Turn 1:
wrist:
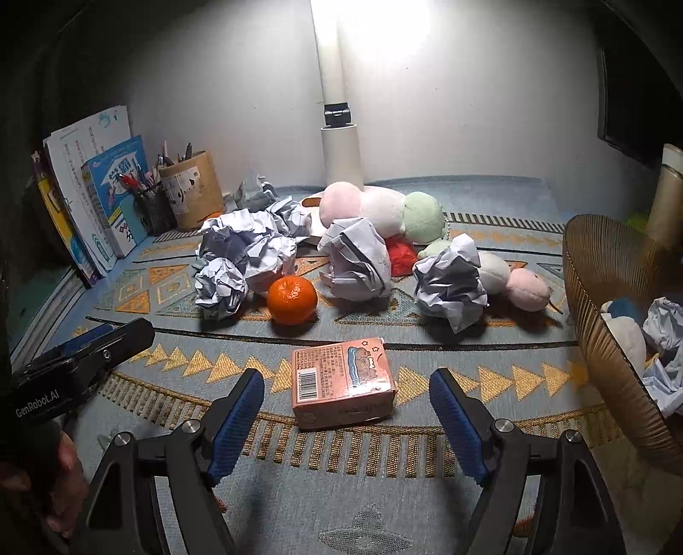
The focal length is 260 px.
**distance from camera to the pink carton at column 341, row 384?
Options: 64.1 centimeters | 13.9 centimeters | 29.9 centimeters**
13.9 centimeters

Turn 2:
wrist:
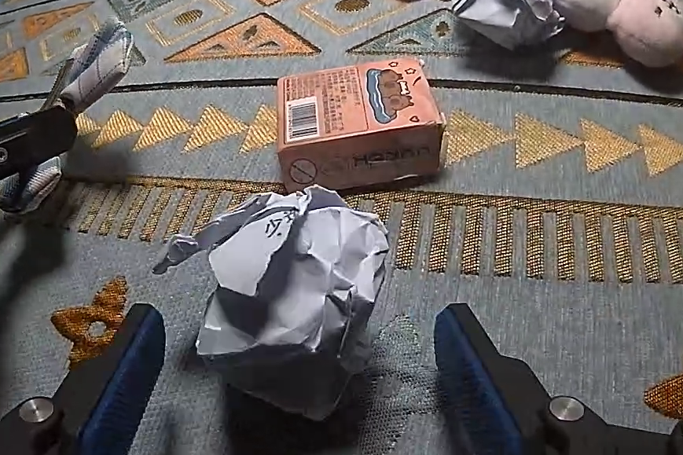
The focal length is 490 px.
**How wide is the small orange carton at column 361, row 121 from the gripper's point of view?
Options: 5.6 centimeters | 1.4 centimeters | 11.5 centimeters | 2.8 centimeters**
5.6 centimeters

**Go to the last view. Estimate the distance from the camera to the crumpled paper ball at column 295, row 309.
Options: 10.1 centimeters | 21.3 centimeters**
10.1 centimeters

